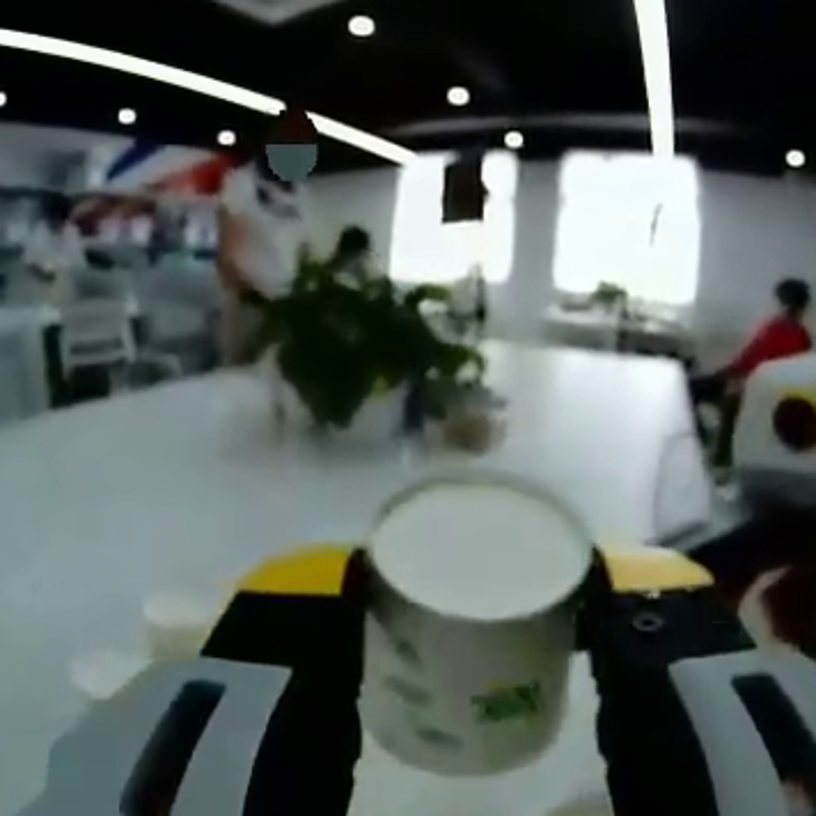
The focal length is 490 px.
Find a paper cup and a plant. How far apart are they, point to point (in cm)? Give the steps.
Paper cup: at (482, 558), depth: about 10.1 cm
Plant: at (349, 338), depth: about 69.4 cm
Difference across the image: about 17.4 cm
Depth difference = 69.4 - 10.1 = 59.3 cm
Straight-line distance = sqrt(difference across the image^2 + depth difference^2) = sqrt(17.4^2 + 59.3^2) = 61.8 cm
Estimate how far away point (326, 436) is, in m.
0.829
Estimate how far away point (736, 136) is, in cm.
380.6
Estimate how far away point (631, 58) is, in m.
3.137
